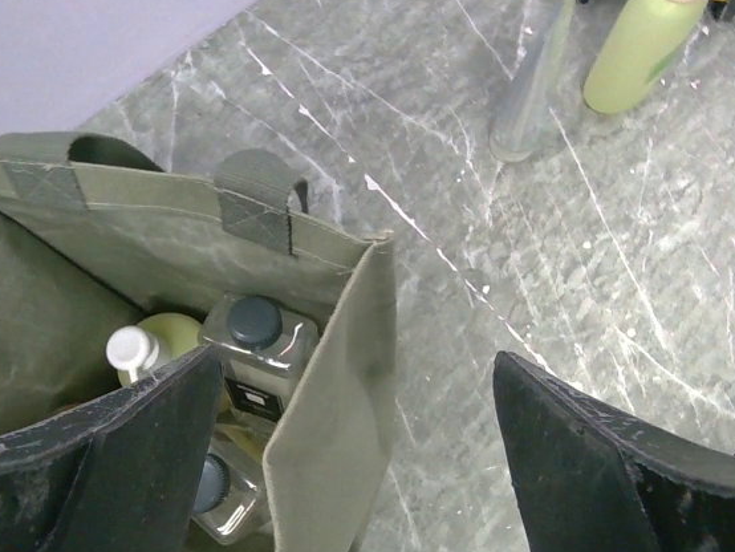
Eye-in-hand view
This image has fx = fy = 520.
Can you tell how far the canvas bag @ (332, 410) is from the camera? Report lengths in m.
around 0.244 meters

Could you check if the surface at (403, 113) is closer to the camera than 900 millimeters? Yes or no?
yes

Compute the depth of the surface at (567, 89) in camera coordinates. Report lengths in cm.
around 58.0 centimeters

